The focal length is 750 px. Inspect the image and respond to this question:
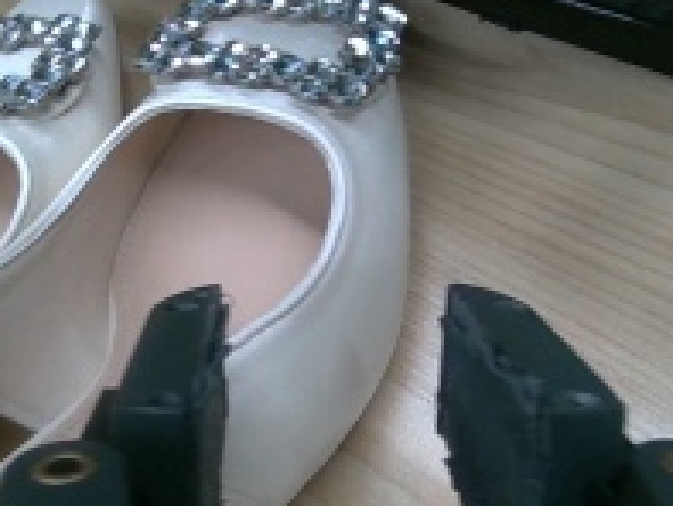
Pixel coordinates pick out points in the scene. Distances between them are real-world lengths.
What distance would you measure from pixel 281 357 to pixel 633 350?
0.08 metres

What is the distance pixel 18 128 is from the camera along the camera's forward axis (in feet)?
0.56

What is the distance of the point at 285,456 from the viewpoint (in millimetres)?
134

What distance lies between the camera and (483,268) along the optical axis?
0.18m

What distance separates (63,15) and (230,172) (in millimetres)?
63

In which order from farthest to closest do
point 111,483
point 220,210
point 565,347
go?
point 220,210
point 565,347
point 111,483

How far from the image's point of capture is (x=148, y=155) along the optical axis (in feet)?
0.57

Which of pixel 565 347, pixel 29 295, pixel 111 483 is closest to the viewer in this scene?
pixel 111 483

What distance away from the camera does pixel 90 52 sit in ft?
0.59

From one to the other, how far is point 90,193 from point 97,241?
0.01 metres

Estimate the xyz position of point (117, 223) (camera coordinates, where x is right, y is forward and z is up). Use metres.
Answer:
(-0.052, 0.173, 0.007)

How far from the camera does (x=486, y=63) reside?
206mm

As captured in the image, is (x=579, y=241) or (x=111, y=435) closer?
(x=111, y=435)

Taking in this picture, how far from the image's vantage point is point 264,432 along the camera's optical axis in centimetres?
12.5

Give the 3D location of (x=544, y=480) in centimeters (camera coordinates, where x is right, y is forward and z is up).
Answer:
(2.1, 7.5, -2.3)

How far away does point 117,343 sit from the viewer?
0.17 metres

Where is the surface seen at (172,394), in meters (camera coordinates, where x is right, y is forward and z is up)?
(-0.017, 0.074, -0.014)

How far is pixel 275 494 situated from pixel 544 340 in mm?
74

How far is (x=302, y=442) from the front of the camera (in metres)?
0.14

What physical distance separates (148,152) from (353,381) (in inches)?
2.89

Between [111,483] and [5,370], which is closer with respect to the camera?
[111,483]

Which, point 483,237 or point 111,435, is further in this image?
point 483,237
